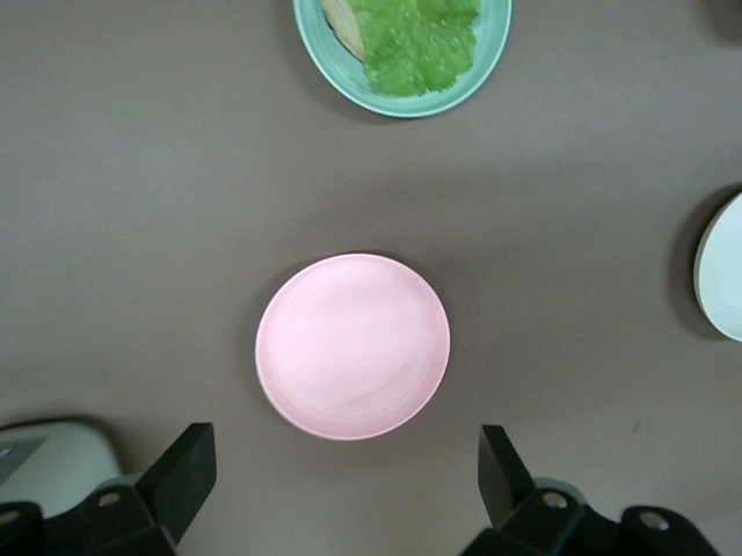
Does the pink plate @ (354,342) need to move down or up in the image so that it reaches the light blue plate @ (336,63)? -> up
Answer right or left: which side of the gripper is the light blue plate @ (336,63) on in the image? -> left
